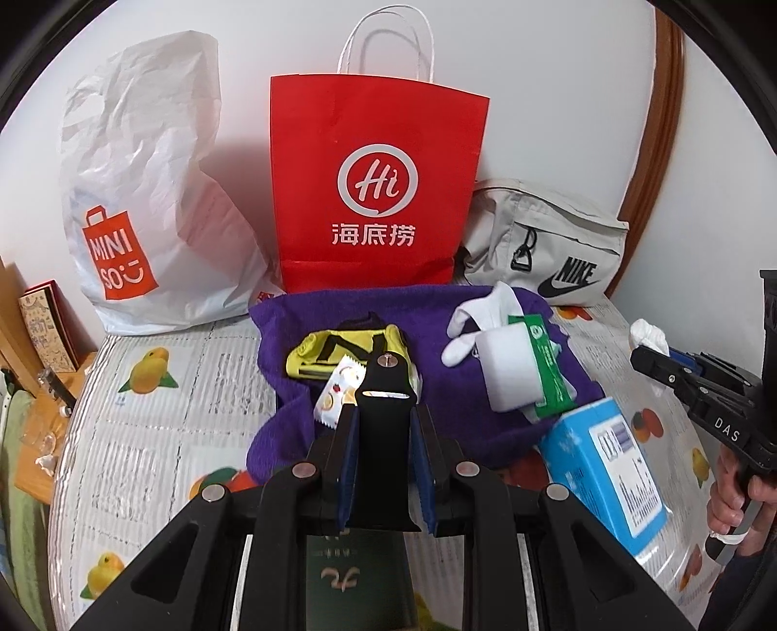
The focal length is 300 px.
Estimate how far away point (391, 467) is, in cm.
11.8
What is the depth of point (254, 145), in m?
0.313
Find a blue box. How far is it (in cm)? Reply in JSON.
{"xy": [602, 476], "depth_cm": 17.9}
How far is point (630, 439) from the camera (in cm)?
20.3
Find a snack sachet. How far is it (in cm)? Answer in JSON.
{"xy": [337, 393], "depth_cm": 24.0}
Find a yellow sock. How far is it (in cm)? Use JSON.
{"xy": [339, 354], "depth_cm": 26.7}
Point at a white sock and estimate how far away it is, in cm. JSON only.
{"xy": [495, 310], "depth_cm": 29.9}
